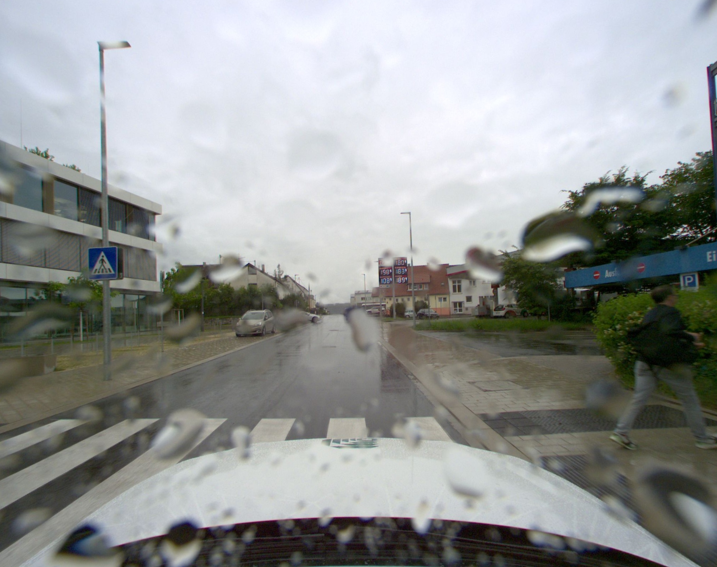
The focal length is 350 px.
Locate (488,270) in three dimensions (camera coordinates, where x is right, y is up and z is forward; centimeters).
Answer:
(1250, 118, 3431)

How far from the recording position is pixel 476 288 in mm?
63270

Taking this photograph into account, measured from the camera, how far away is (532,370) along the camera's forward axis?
25.0 feet

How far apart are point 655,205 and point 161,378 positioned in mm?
26762

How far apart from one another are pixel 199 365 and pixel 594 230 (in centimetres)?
2524

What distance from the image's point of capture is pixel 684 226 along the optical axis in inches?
970

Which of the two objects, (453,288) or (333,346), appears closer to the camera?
(333,346)

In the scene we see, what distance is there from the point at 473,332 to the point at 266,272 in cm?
4355

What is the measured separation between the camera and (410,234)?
997 inches

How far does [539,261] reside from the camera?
79.3 feet

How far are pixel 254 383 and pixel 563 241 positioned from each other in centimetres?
2243

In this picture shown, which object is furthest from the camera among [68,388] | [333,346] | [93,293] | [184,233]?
[93,293]

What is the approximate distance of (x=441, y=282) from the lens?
2580 inches

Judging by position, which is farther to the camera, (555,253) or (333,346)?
(555,253)

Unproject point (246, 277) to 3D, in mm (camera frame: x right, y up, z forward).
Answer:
(-19285, 880, 58442)

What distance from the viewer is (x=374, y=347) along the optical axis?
43.0 m

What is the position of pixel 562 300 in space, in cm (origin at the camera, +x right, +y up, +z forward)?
(1330, -118, 2322)

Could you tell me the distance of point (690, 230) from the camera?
22937mm

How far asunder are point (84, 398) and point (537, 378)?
8536mm

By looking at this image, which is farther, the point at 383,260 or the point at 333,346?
the point at 383,260

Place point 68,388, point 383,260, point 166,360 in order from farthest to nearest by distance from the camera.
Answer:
1. point 383,260
2. point 166,360
3. point 68,388

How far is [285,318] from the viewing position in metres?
44.9

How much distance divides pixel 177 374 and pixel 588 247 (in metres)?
24.9
